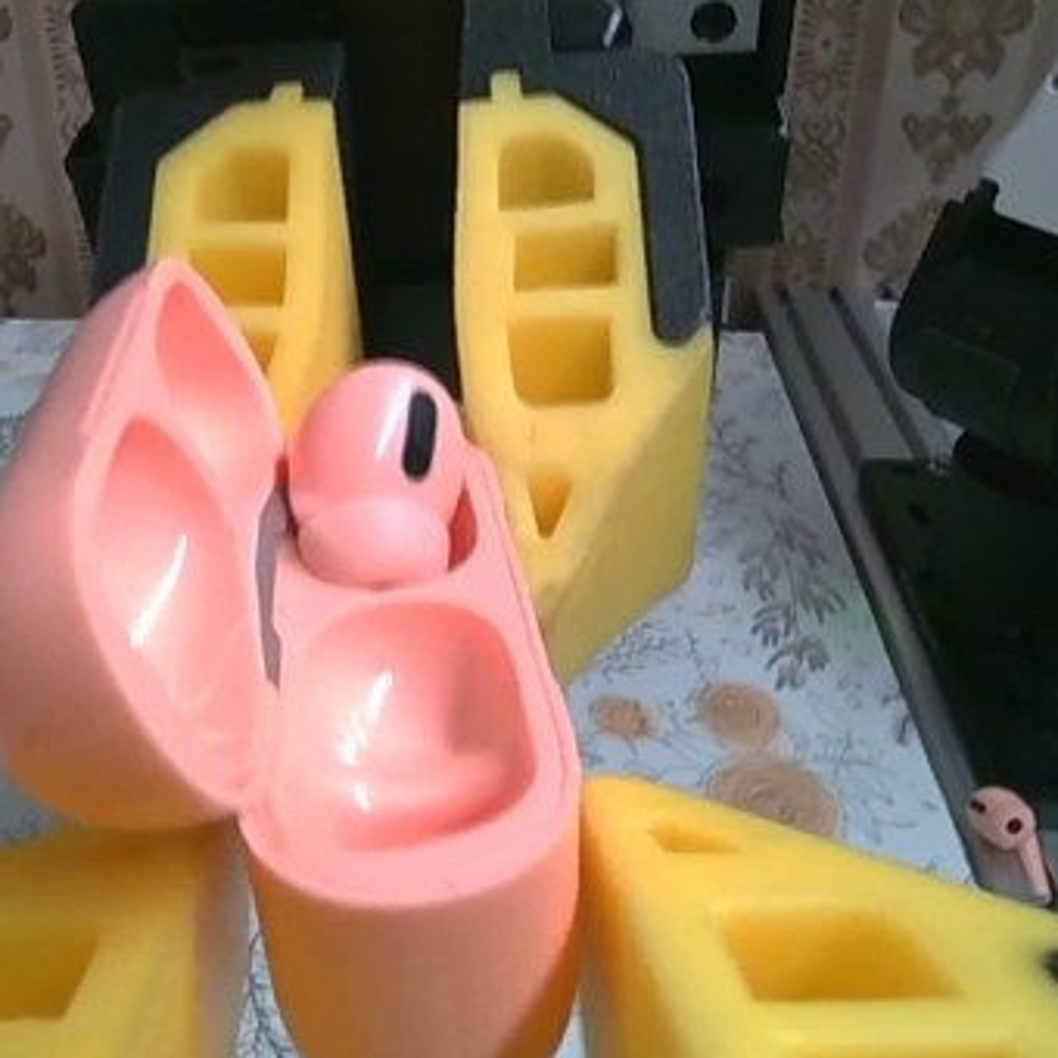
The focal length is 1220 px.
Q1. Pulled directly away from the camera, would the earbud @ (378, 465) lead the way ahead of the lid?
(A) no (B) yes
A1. B

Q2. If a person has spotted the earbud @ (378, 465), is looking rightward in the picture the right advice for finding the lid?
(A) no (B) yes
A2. A

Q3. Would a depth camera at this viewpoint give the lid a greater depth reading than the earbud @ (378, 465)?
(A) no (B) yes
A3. A

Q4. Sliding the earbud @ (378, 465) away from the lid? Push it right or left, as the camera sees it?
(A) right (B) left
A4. A

